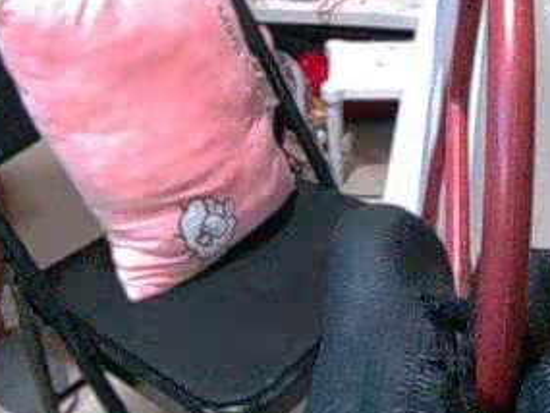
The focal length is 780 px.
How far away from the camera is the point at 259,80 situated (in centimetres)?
97.9

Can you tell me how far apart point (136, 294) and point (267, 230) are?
17.7 cm

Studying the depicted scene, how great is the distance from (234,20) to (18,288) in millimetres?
402

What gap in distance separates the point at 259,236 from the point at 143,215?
16.2 cm

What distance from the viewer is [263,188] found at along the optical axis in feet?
3.193

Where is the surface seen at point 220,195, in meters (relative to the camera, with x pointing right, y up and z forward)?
(-0.059, 0.012, 0.916)

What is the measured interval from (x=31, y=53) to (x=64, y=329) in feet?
0.954

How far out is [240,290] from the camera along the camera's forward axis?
90.8 centimetres

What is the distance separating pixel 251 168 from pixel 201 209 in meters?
0.082

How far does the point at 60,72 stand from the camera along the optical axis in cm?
81.4

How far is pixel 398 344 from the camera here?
0.218ft

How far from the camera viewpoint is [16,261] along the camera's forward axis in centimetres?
86.7

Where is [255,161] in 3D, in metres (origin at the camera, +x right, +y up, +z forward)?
(-0.021, 0.055, 0.948)

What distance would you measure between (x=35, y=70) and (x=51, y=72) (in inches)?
0.57

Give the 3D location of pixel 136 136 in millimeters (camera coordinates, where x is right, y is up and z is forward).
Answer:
(-142, 74, 847)

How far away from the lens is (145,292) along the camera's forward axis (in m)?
0.918

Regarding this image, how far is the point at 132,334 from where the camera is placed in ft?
2.869

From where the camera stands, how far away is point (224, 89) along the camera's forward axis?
0.894 metres
